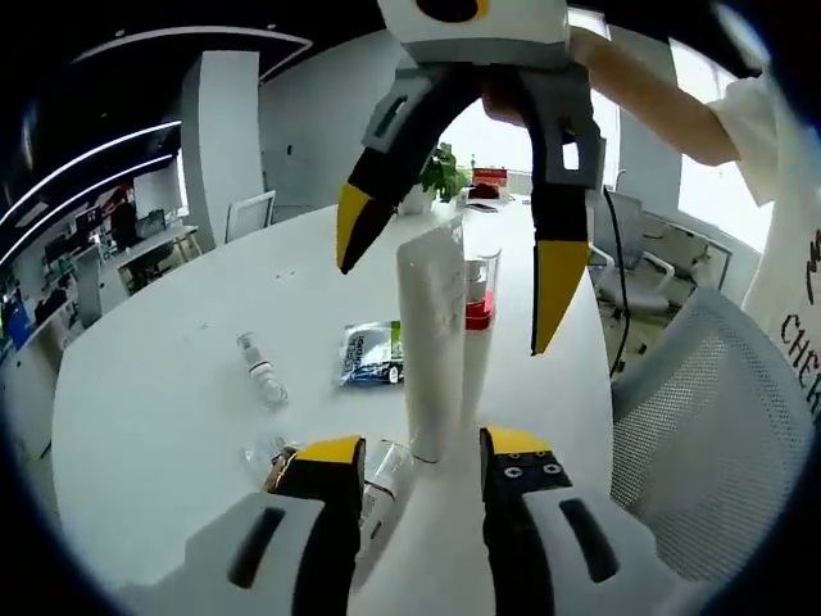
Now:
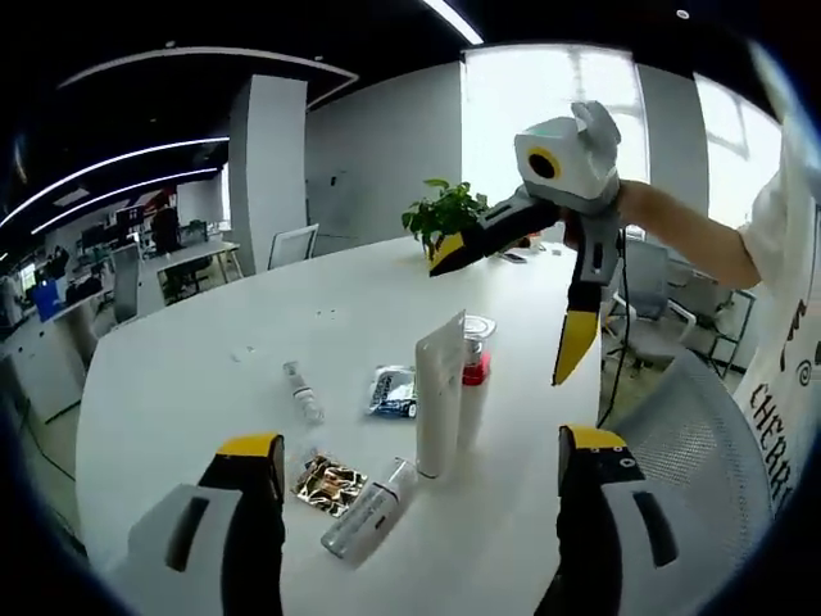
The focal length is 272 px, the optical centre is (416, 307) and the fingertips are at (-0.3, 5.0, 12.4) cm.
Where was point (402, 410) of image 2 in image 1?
[380, 375]
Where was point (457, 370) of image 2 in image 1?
[459, 306]
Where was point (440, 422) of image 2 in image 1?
[440, 384]
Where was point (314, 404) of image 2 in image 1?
[275, 381]
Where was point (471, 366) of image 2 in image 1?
[473, 302]
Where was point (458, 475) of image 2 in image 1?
[463, 455]
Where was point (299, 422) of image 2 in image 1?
[259, 406]
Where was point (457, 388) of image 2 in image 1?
[459, 333]
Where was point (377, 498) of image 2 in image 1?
[367, 499]
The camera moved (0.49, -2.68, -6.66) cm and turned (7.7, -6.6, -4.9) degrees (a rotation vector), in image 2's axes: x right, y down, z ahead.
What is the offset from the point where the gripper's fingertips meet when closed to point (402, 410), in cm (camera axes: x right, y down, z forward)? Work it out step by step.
Same point in image 1: (380, 375)
Lens distortion: small
Corrected for the turn = (380, 375) rotated by (-7.7, 6.6, 4.9) degrees = (403, 412)
Disparity in y = 412 - 410 = 2 px, too small to triangulate
Depth by eye ≈ 34.2 cm
Right of the camera ≈ -1.9 cm
Down from the camera ≈ 13.5 cm
From the fingertips = (right, down, depth) - fingertips = (-1.9, 13.5, 34.2) - (-0.3, 5.0, 12.4) = (-1.6, 8.5, 21.8) cm
Between the fingers? no
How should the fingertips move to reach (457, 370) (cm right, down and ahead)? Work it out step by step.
Same point in image 1: (459, 306)
Lens distortion: small
Corrected for the turn = (459, 306) rotated by (-7.7, 6.6, 4.9) degrees = (491, 348)
Disparity in x = 491 - 457 = 34 px
Pixels from centre = 491 - 416 = 75 px
Depth = (focal length × move right - pixels from centre × move ahead) / disparity = (272 × 0.49 - 75 × (-6.66)) / 34 = (133.28 - (-499.5)) / 34 = 632.78 / 34 = 18.6 cm
Right of the camera = (x - centre x) × depth / focal length = (457 - 416) × 18.6 / 272 = 2.8 cm
Down from the camera = (y - centre y) × depth / focal length = (370 - 307) × 18.6 / 272 = 4.3 cm
From the fingertips = (right, down, depth) - fingertips = (2.8, 4.3, 18.6) - (-0.3, 5.0, 12.4) = (3.1, -0.7, 6.2) cm
Between the fingers? no
